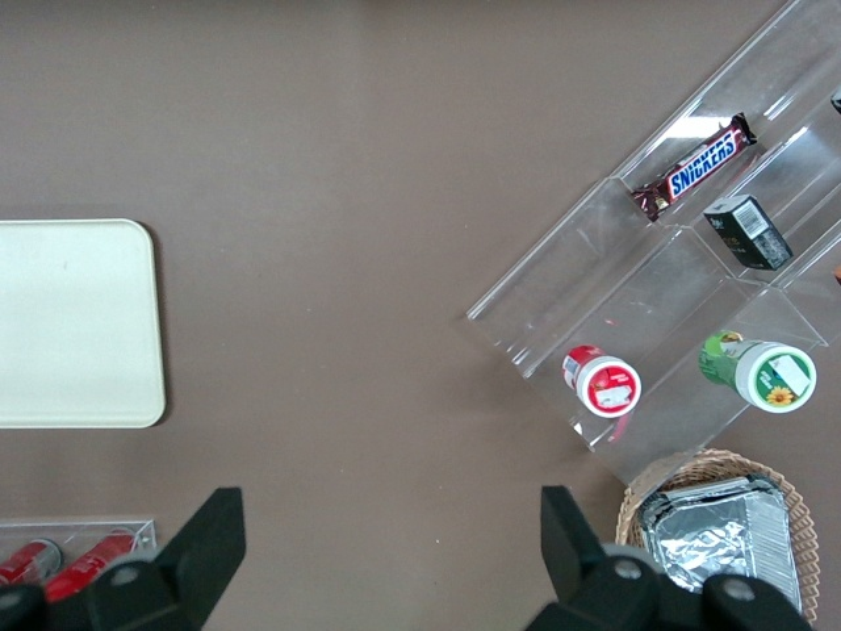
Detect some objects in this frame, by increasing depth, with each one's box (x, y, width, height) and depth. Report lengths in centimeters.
red white bottle: [562, 346, 79, 72]; 41.8 cm
small black box: [703, 195, 89, 76]; 46.1 cm
chocolate bar: [633, 113, 123, 108]; 51.9 cm
clear plastic container: [468, 179, 196, 197]; 60.0 cm

